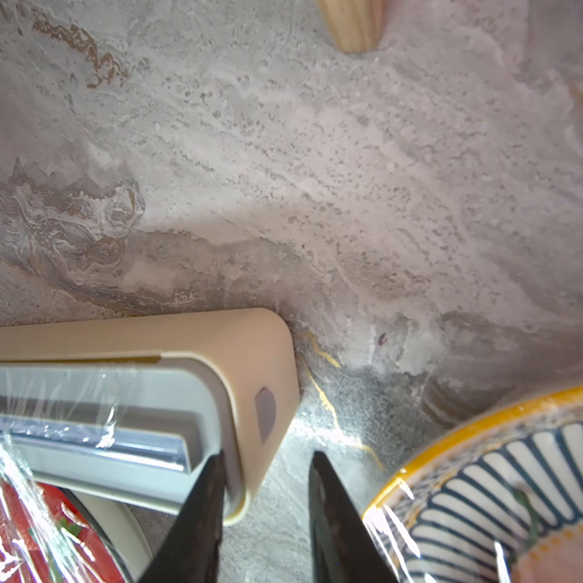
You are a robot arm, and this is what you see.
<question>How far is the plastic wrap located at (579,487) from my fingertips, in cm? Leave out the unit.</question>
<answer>10.3</answer>
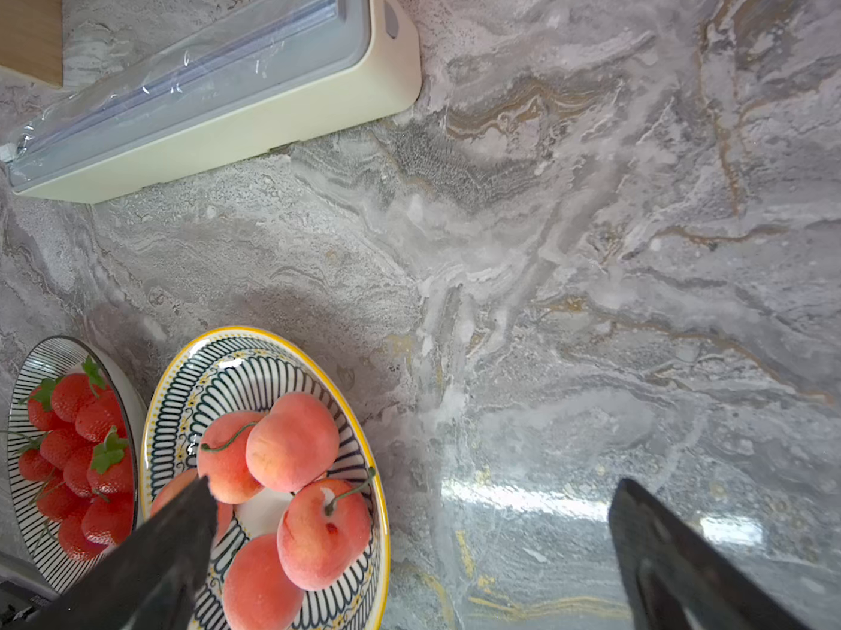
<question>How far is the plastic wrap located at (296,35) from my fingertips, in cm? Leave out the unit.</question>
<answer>19.8</answer>
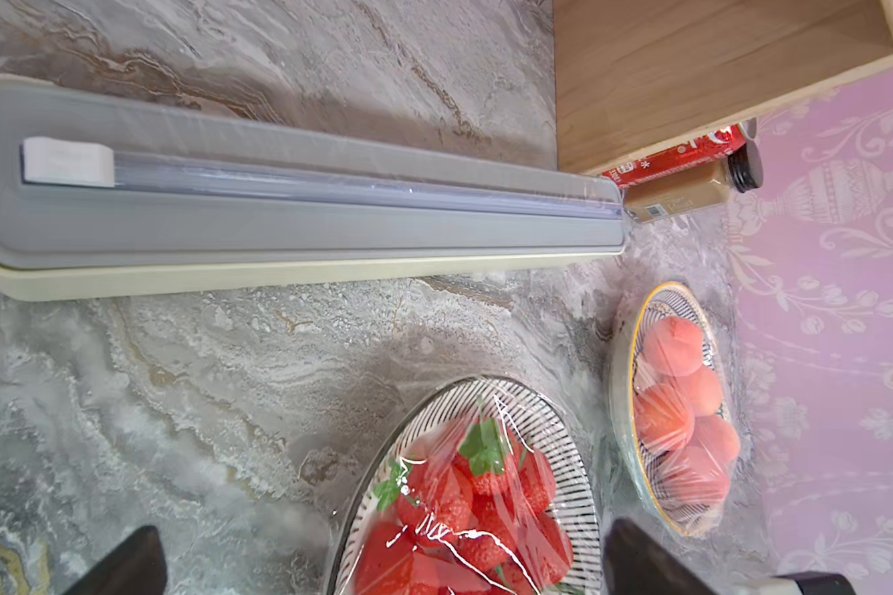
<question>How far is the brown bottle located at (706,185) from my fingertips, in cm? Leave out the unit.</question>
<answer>44.0</answer>
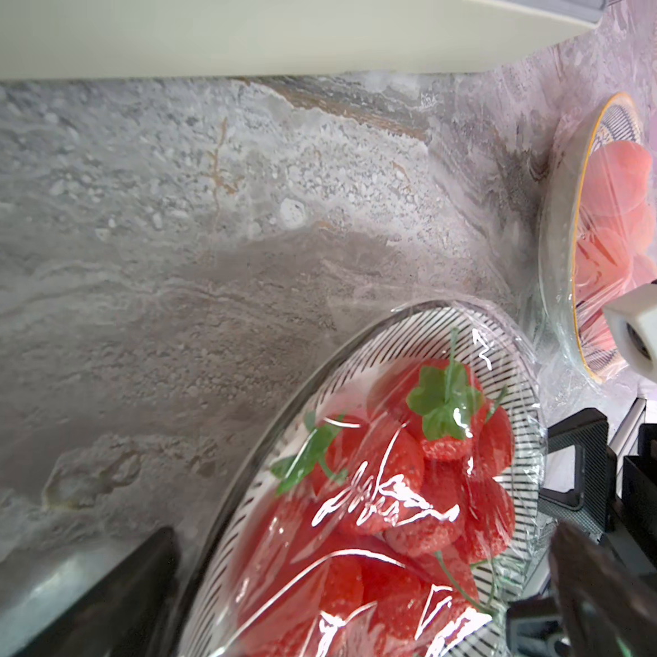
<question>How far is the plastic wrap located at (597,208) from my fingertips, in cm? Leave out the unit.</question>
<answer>27.2</answer>
